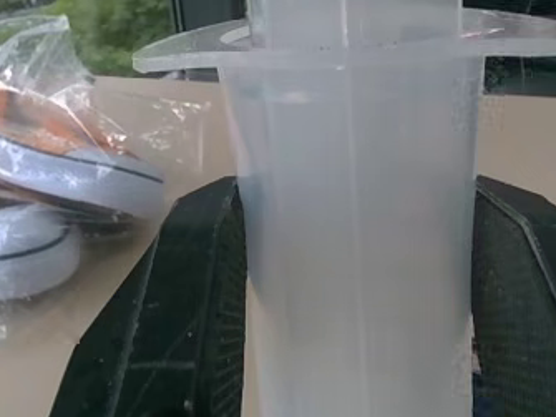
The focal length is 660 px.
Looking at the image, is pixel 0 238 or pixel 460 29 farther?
pixel 0 238

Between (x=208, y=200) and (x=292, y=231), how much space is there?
13 mm

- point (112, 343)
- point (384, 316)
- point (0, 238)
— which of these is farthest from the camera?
point (0, 238)

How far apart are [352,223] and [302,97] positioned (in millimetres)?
19

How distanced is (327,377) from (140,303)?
0.039 meters

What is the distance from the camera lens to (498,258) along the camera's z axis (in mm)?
85

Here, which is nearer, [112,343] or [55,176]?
[112,343]

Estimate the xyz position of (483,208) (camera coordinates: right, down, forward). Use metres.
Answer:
(0.029, 0.000, 0.091)

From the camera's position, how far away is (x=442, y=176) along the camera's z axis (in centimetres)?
8.9

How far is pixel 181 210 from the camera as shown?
8.9 centimetres

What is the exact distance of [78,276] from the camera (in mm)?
426

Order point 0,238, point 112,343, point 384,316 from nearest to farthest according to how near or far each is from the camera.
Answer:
point 112,343 → point 384,316 → point 0,238

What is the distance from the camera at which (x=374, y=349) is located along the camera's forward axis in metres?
0.096

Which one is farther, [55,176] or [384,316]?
[55,176]

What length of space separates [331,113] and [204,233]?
23mm

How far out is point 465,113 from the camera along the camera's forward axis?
8.7 centimetres

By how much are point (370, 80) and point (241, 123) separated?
0.020m

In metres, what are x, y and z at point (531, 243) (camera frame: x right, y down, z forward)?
(0.029, 0.004, 0.075)

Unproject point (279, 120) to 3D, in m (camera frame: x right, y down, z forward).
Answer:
(0.000, -0.012, 0.088)

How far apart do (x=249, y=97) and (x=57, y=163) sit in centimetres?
35.9

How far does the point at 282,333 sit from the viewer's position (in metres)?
0.100

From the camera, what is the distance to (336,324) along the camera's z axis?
0.316 ft

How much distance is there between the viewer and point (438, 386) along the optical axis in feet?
0.325
